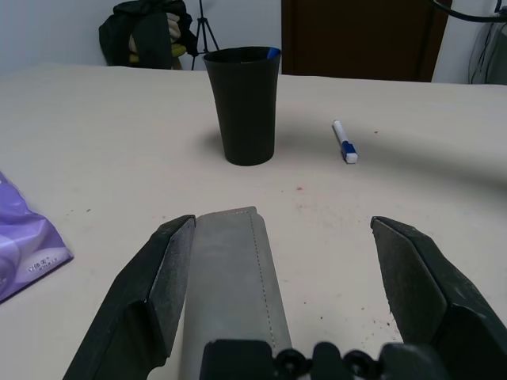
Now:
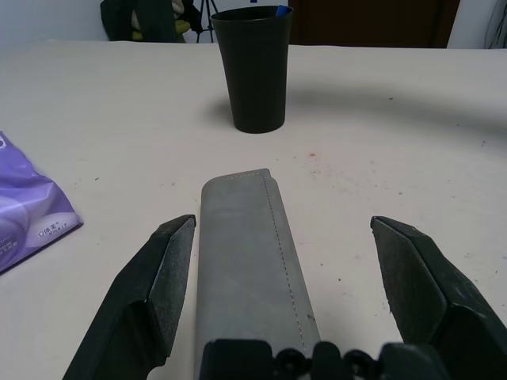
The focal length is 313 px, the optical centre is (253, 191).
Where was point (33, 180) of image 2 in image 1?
[26, 217]
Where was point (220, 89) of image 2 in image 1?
[212, 122]
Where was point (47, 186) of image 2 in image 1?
[40, 223]
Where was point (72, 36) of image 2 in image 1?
[70, 58]
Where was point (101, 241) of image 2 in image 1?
[91, 276]
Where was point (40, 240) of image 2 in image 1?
[29, 275]
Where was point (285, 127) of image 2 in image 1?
[274, 160]
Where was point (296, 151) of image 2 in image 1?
[284, 185]
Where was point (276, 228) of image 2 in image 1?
[260, 268]
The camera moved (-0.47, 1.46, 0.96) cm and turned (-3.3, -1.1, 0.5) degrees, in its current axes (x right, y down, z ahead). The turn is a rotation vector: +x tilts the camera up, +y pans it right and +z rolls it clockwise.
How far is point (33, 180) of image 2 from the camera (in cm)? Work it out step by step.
Match in image 1: (26, 217)
Lens distortion: small
Corrected for the turn = (26, 217) rotated by (3.3, 1.1, -0.5) degrees = (36, 201)
Shift in y = 201 - 180 = 21 px
Pixels from centre = 201 - 191 = 10 px
Depth = (focal length · move down - pixels from centre · move ahead) / shift = (313 · 1.46 - 10 · 0.96) / 21 = (456.98 - 9.6) / 21 = 447.38 / 21 = 21.3 cm
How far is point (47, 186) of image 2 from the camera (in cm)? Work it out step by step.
Match in image 1: (40, 223)
Lens distortion: small
Corrected for the turn = (40, 223) rotated by (3.3, 1.1, -0.5) degrees = (50, 206)
Shift in y = 206 - 186 = 20 px
Pixels from centre = 206 - 191 = 15 px
Depth = (focal length · move down - pixels from centre · move ahead) / shift = (313 · 1.46 - 15 · 0.96) / 20 = (456.98 - 14.4) / 20 = 442.58 / 20 = 22.1 cm
